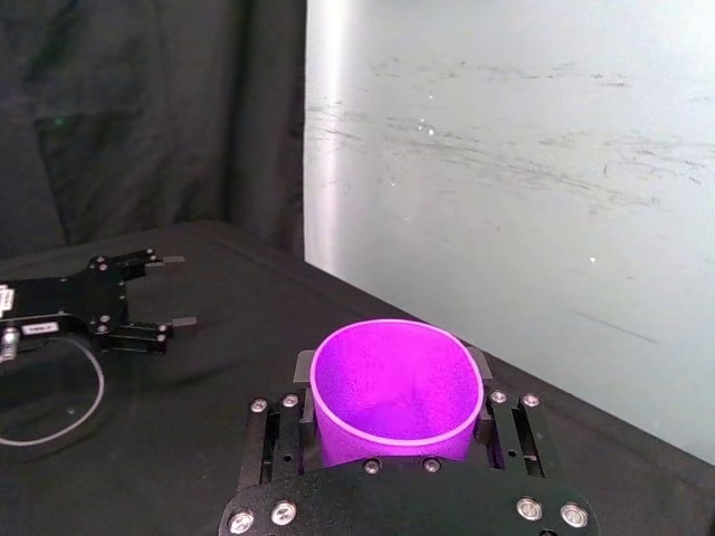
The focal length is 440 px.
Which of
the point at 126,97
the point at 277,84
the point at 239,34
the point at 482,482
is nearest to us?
the point at 482,482

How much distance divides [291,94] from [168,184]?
0.944 feet

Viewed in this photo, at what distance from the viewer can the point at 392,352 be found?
186 millimetres

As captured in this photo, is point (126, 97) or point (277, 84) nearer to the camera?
point (126, 97)

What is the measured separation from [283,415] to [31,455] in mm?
312

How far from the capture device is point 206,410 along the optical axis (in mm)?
393

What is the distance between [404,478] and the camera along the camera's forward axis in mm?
118

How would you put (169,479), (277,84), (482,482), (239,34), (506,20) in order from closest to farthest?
(482,482) < (169,479) < (506,20) < (239,34) < (277,84)

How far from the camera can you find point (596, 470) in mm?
347

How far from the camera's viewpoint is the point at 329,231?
1071 mm

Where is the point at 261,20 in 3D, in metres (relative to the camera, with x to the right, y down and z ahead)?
(-0.177, -0.451, 0.772)

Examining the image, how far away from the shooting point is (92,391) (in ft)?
1.338

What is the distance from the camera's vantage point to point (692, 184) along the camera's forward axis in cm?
52.0

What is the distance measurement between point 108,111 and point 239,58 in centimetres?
23.9

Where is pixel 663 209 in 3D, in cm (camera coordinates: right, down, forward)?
(38.0, -8.3, 54.9)

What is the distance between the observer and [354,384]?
187 mm

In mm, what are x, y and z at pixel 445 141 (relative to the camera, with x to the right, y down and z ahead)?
(143, -231, 756)

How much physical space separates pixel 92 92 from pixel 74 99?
0.091 feet

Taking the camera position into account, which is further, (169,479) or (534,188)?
(534,188)

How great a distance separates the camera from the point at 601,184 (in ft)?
1.949

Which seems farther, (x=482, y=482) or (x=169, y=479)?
(x=169, y=479)

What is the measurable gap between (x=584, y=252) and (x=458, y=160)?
0.255m

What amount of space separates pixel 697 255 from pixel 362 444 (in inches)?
22.75
